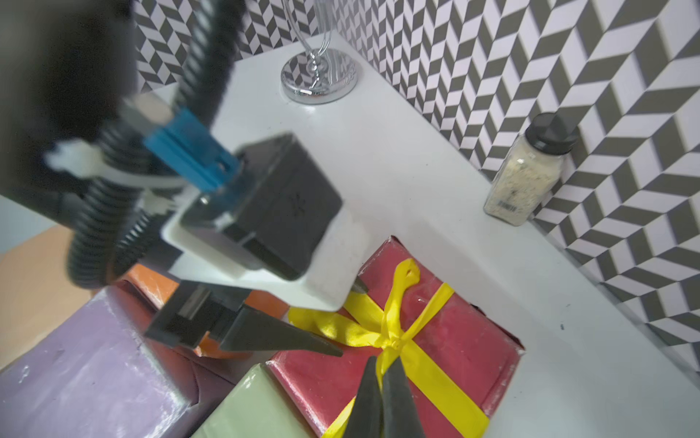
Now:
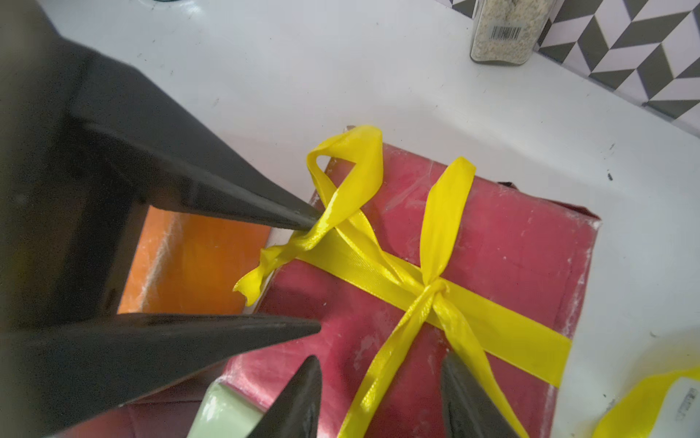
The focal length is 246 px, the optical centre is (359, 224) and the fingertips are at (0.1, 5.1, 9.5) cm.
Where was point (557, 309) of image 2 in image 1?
[485, 395]
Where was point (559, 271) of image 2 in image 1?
[492, 372]
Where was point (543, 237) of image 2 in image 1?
[483, 346]
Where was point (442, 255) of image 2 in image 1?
[418, 329]
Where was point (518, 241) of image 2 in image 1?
[472, 343]
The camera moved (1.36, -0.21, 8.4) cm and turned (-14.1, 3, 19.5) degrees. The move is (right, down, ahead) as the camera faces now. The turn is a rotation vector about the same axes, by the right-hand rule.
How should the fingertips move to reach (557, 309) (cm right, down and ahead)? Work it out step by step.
Match in image 1: (485, 395)
Lens distortion: small
Corrected for the turn = (485, 395) rotated by (14.1, -3, -19.5) degrees = (491, 274)
Parallax in x = 491 - 557 = -66 px
Pixels from centre = 491 - 359 = 132 px
Depth = (focal length × move right - pixels from centre × move ahead) / parallax = (246 × 1.36 - 132 × 8.4) / (-66) = (334.56 - 1108.8) / (-66) = -774.24 / (-66) = 11.7 cm
Right of the camera ≈ 9.4 cm
Down from the camera ≈ 3.8 cm
Offset = (right, down, depth) - fingertips = (9.4, 3.8, 11.7) - (0.1, 5.1, 9.5) = (9.3, -1.3, 2.2) cm
Between the fingers? no
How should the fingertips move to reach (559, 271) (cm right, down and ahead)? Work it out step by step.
Match in image 1: (492, 372)
Lens distortion: small
Corrected for the turn = (492, 372) rotated by (14.1, -3, -19.5) degrees = (493, 254)
Parallax in x = 493 - 559 = -66 px
Pixels from centre = 493 - 359 = 134 px
Depth = (focal length × move right - pixels from centre × move ahead) / parallax = (246 × 1.36 - 134 × 8.4) / (-66) = (334.56 - 1125.6) / (-66) = -791.04 / (-66) = 12.0 cm
Right of the camera ≈ 9.7 cm
Down from the camera ≈ 2.1 cm
Offset = (right, down, depth) - fingertips = (9.7, 2.1, 12.0) - (0.1, 5.1, 9.5) = (9.6, -3.0, 2.5) cm
Between the fingers? no
